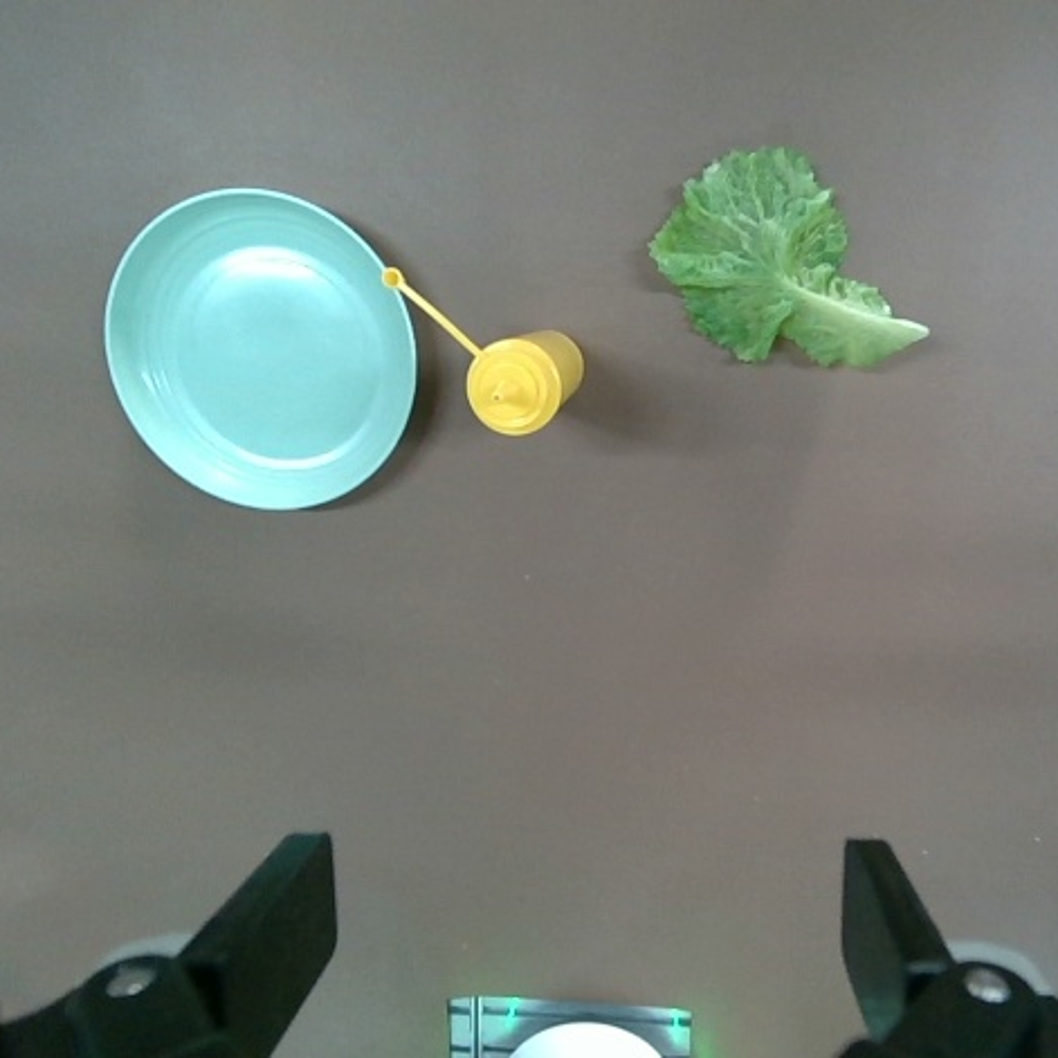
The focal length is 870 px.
Width-wise, the plate comes in at twenty centimetres.
Measured in 3D, the distance from the lettuce leaf located at (x=751, y=245) to the plate located at (x=257, y=335) is thirty-two centimetres.
